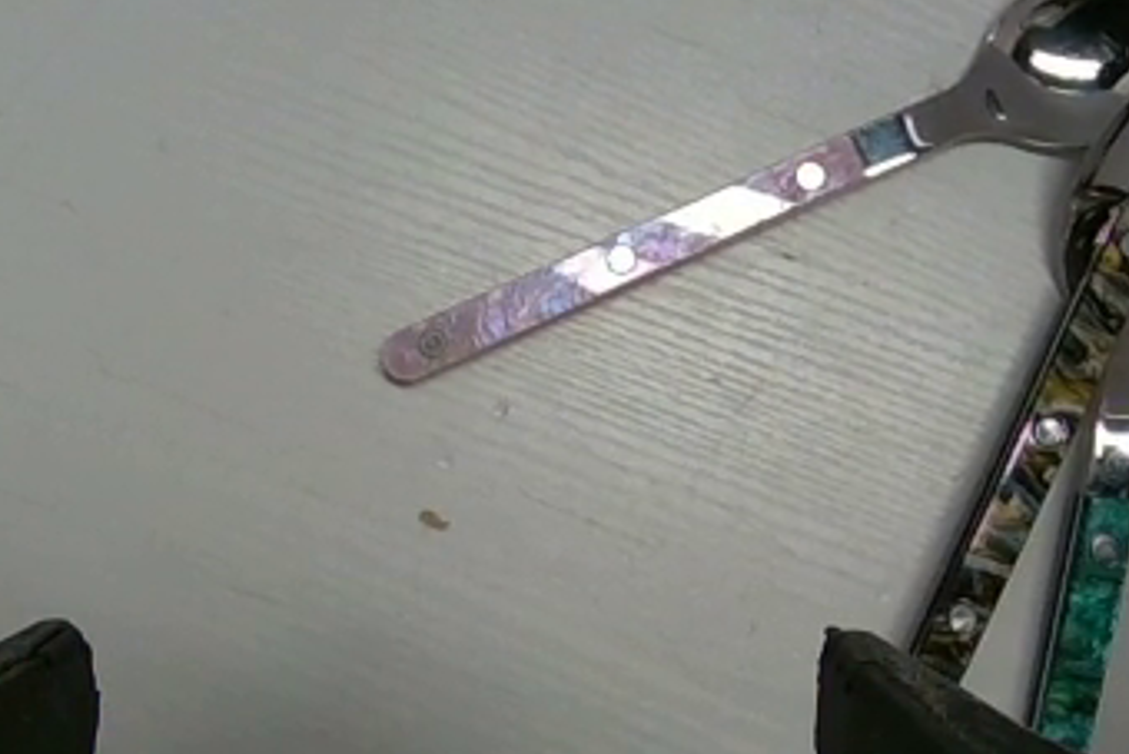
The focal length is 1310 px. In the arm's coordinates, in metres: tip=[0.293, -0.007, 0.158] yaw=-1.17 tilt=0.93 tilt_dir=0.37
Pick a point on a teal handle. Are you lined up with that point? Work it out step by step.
Teal handle: pixel (1100, 539)
Going straight down, the gripper lands at: (447, 611)
Offset right in the picture ≈ 0.144 m
Offset up in the picture ≈ 0.017 m
Picture right, in the arm's axes = (cos(yaw), sin(yaw)) = (cos(-1.17), sin(-1.17)) = (0.390, -0.921)
Picture up, in the arm's axes = (-sin(yaw), cos(yaw)) = (0.921, 0.390)
Move = offset right · picture right + offset up · picture up = 0.144 · (0.390, -0.921) + 0.017 · (0.921, 0.390) = (0.072, -0.126) m
Goal = tip + move = (0.293, -0.007) + (0.072, -0.126) = (0.365, -0.133) m
Length of the move = √(0.072² + (-0.126)²) = 0.145 m
Lined up (within 0.02 m)? 0.145 ≥ 0.02, so no
